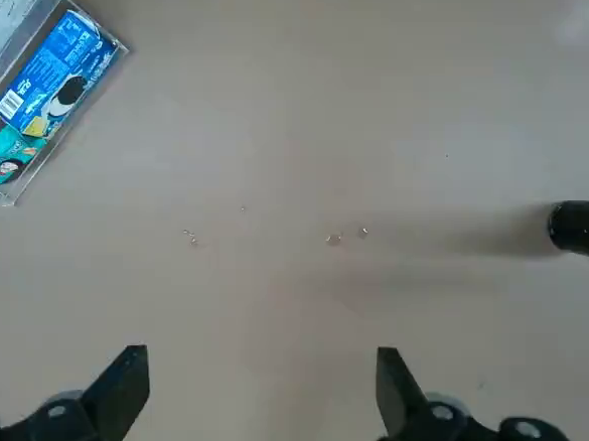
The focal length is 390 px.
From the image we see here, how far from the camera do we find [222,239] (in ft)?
2.073

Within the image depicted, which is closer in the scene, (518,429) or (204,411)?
(518,429)

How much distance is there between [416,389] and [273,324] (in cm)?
56.0

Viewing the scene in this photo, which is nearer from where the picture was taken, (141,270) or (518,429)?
(518,429)

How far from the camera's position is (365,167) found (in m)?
0.633

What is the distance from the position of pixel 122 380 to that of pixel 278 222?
0.520 m

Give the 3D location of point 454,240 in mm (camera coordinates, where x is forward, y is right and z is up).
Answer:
(651, 265, -33)

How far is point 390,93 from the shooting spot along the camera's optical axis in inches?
24.60

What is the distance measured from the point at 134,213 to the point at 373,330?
43.8 centimetres

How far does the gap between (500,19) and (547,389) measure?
0.626 m

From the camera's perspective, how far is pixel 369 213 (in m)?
0.640

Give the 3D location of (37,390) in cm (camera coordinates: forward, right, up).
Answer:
(64.0, -43.3, -28.7)

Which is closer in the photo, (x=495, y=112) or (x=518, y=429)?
(x=518, y=429)

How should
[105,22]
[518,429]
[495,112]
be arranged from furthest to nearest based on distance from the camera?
[495,112], [105,22], [518,429]

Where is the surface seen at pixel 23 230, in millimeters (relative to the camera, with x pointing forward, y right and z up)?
(615, -437, -15)

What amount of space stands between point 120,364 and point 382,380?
0.087 m

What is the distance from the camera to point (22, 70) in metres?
0.528

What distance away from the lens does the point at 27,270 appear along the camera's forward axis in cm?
62.1

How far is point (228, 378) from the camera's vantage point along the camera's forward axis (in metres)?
0.653

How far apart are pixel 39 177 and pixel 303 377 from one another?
0.540 meters

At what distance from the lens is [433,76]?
2.053 feet

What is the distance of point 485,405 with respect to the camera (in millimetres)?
680

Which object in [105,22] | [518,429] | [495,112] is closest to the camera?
[518,429]
